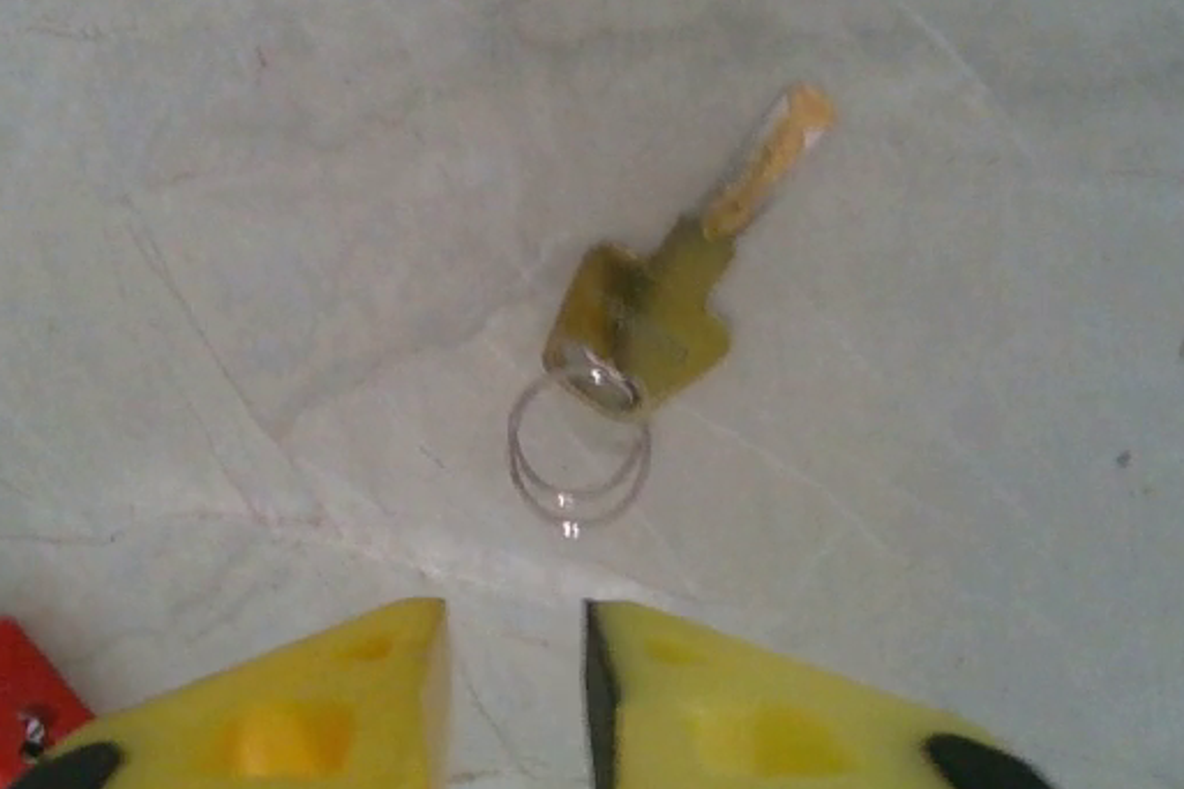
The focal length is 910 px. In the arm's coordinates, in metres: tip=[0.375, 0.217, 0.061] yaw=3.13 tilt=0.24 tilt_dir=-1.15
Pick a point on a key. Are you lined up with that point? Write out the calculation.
Key: pixel (672, 310)
Spot straight below the gripper: (547, 462)
Error right in the picture ≈ 0.018 m
Error up in the picture ≈ 0.025 m
Picture right, in the arm's axes = (cos(yaw), sin(yaw)) = (cos(3.13), sin(3.13)) = (-1.000, 0.012)
Picture up, in the arm's axes = (-sin(yaw), cos(yaw)) = (-0.012, -1.000)
Move = error right × picture right + error up × picture up = 0.018 × (-1.000, 0.012) + 0.025 × (-0.012, -1.000) = (-0.018, -0.025) m
Target = tip + move = (0.375, 0.217) + (-0.018, -0.025) = (0.357, 0.192) m
Length of the move = √((-0.018)² + (-0.025)²) = 0.031 m
Lined up (within 0.02 m)? 0.031 ≥ 0.02, so no
